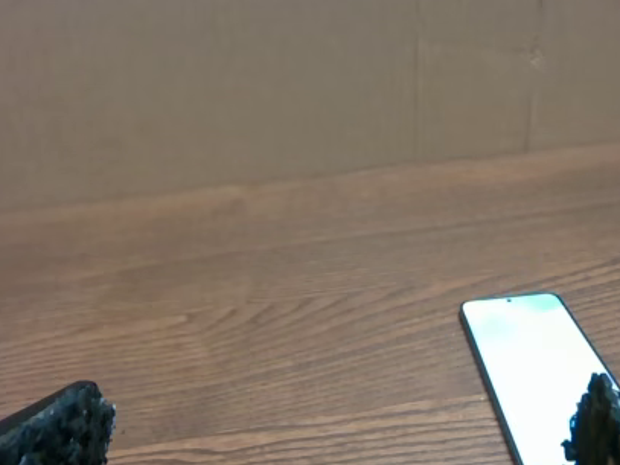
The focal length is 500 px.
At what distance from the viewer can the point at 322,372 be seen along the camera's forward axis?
1.095ft

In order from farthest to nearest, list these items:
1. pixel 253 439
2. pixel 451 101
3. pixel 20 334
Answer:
pixel 451 101, pixel 20 334, pixel 253 439

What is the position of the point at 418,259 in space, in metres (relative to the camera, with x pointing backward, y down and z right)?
(-0.437, 0.025, 0.097)

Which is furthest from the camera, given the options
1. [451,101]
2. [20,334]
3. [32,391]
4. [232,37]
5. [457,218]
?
[451,101]

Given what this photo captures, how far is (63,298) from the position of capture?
0.452 meters

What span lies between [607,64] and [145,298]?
588 millimetres

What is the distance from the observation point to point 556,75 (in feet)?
1.913

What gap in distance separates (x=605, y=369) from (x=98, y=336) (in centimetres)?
36.6

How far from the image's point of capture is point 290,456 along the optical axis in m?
0.281

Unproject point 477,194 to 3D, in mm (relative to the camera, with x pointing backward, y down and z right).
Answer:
(-534, -42, 185)

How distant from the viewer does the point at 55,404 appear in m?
0.084

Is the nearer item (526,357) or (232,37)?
(526,357)

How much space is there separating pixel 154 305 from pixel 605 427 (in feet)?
1.271

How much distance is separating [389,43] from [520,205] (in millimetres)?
234

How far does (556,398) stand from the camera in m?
0.279

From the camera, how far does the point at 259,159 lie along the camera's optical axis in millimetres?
618

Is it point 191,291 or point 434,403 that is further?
point 191,291

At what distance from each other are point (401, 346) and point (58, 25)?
1.589 ft

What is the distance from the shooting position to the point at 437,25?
553mm

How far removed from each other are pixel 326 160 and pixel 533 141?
0.270 meters

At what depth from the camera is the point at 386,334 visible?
0.358 metres

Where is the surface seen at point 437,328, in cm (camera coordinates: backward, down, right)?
(-35.6, 7.0, 9.4)

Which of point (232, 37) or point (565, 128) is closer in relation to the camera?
point (232, 37)
